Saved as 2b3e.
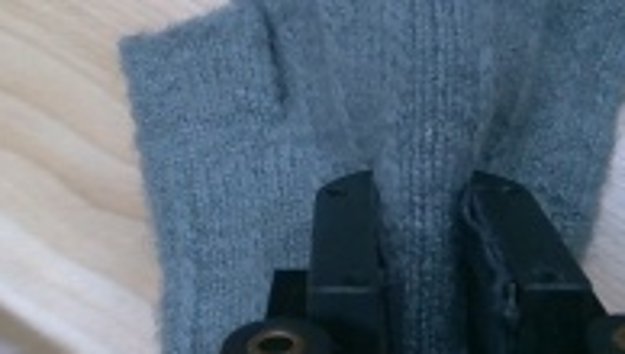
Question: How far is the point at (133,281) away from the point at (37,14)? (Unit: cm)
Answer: 8.5 cm

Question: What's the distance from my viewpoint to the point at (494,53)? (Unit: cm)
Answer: 10.6 cm

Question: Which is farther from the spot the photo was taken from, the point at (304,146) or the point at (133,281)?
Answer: The point at (133,281)

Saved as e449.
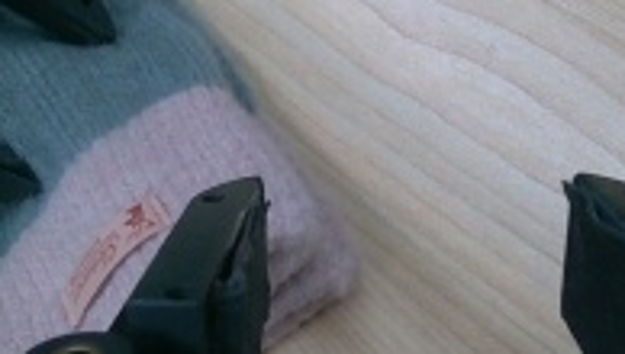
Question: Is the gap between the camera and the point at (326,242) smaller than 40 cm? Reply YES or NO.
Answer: YES

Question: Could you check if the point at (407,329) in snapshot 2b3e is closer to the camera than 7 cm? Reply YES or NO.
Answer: NO

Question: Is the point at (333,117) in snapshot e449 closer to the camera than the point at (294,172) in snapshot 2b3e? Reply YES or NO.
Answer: NO

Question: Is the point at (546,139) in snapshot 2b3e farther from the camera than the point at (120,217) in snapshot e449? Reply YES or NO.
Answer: NO

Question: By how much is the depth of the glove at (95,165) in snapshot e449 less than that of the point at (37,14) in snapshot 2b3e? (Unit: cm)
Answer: 3.5 cm

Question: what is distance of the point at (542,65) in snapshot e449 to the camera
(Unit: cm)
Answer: 18.6 cm

